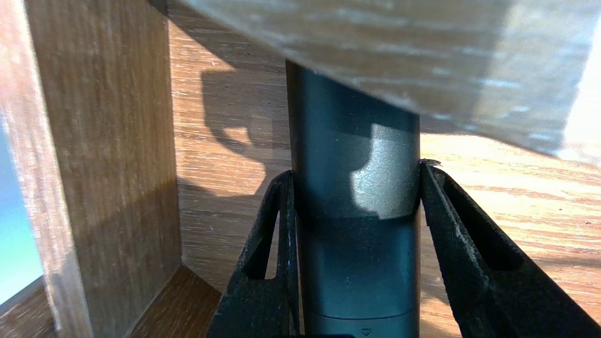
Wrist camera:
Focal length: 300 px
Query: Depth-wise, which is further back, the point at x=426, y=304 or the point at x=139, y=18?
Result: The point at x=426, y=304 is the more distant one.
Query: From the camera, how far is the point at x=70, y=301?
Result: Estimated at 98 millimetres.
Query: Does the camera see the point at x=321, y=195 from a shorter distance than the point at x=193, y=41?
Result: Yes
Query: Could you estimate how far the point at x=535, y=214 is from the camera?
Result: I'd estimate 138 millimetres.
